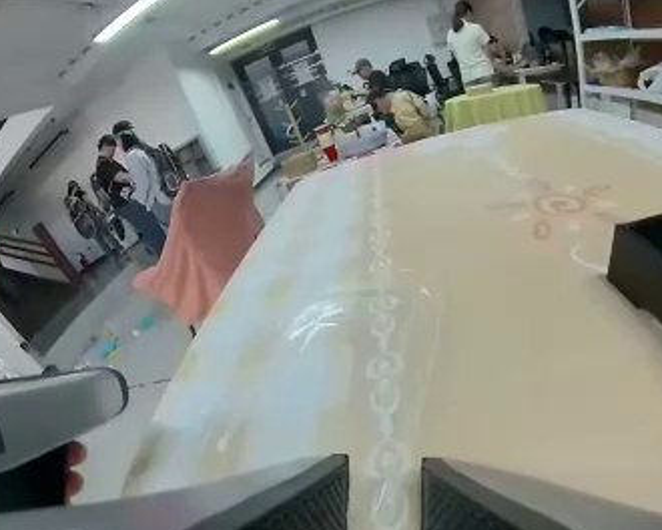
> Depth estimate for the spot at pixel (199,350), please. Reply in plain English.
The spot at pixel (199,350) sits about 233 mm away.
> From this vantage point, how far off is the spot at pixel (293,71)? Reply in plain English.
It's roughly 5301 mm from the lens.
> please estimate depth for the spot at pixel (354,219)
Reply in plain English.
Roughly 327 mm from the viewpoint.
> depth of the spot at pixel (368,243)
Reply in plain English.
About 268 mm from the camera.
> What's the distance from my viewpoint to the spot at pixel (520,137)? Reply in plain English.
383 mm.
> Distance between the spot at pixel (354,219) and the spot at pixel (267,117) please
Reply in plain English.
It comes to 6160 mm.
> What's the spatial distance between the spot at pixel (368,243) and the spot at pixel (520,137)? Reply in plain English.
Close to 318 mm.
